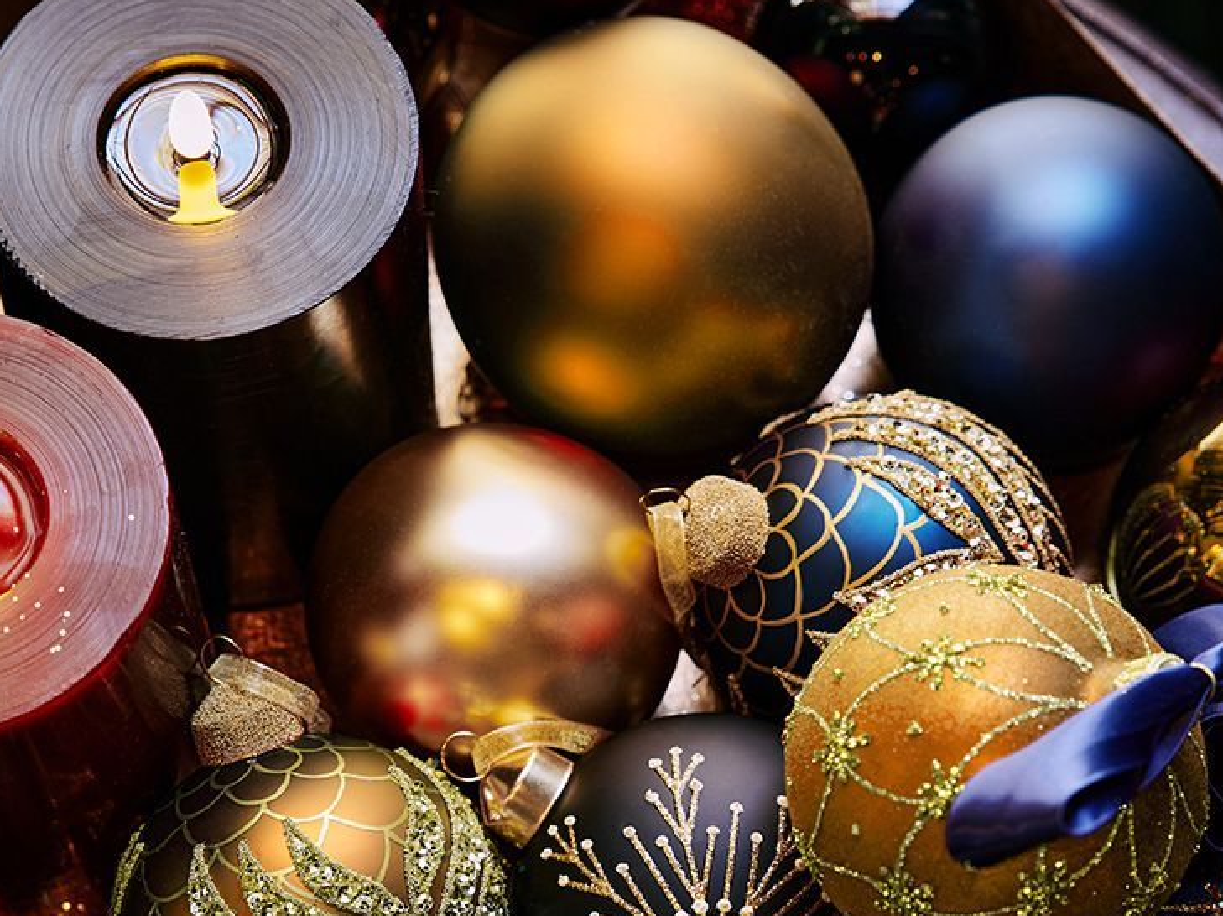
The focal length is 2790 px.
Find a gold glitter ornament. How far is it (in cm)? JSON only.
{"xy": [943, 730], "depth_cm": 53.2}
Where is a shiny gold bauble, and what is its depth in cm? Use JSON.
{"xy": [653, 239], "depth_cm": 59.7}
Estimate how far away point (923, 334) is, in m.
0.64
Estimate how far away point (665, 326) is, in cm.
60.2
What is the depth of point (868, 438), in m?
0.60
